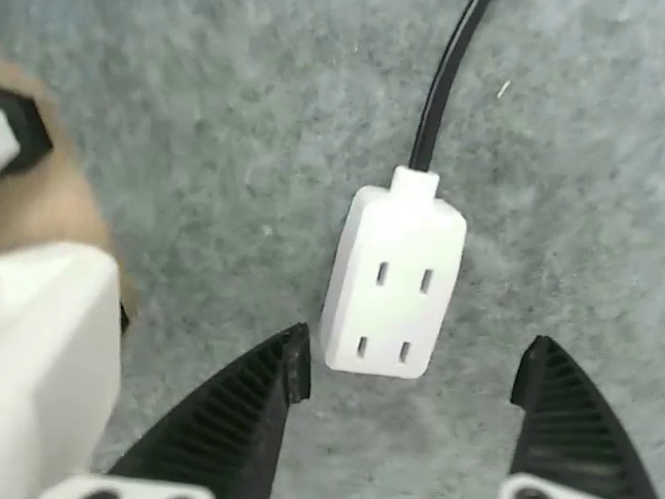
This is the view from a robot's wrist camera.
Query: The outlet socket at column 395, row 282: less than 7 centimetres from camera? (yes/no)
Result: No
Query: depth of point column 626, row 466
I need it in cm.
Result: 7.9 centimetres
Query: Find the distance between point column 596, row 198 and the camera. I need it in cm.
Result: 13.9 centimetres
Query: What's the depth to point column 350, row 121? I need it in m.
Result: 0.124 metres
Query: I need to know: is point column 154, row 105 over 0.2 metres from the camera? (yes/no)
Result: No
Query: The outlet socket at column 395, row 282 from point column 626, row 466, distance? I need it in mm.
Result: 64 millimetres
